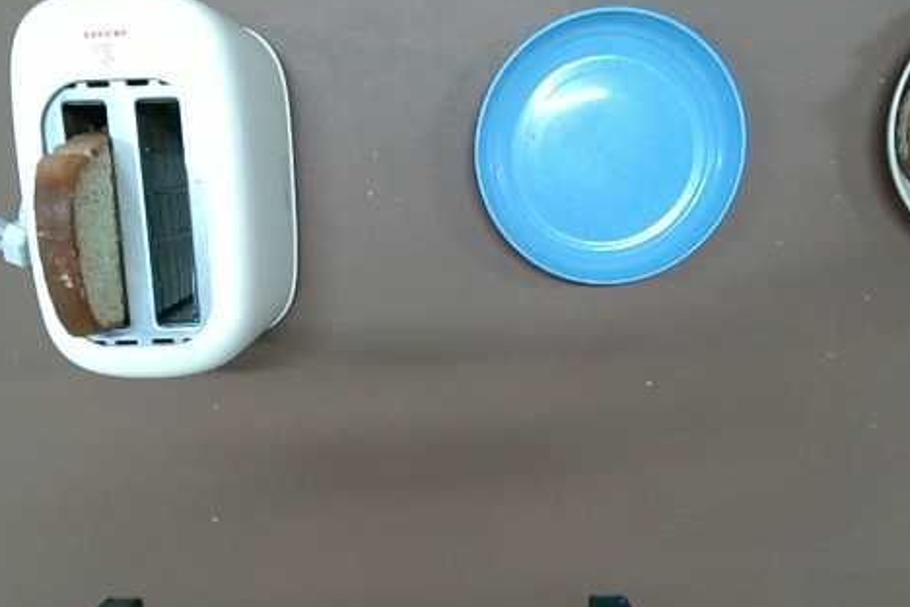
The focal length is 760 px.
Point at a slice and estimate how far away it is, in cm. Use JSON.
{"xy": [74, 178], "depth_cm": 37.7}
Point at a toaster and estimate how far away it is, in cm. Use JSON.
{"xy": [131, 61], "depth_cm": 40.5}
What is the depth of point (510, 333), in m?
0.601
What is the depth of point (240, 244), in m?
0.434
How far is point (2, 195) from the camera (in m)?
0.583
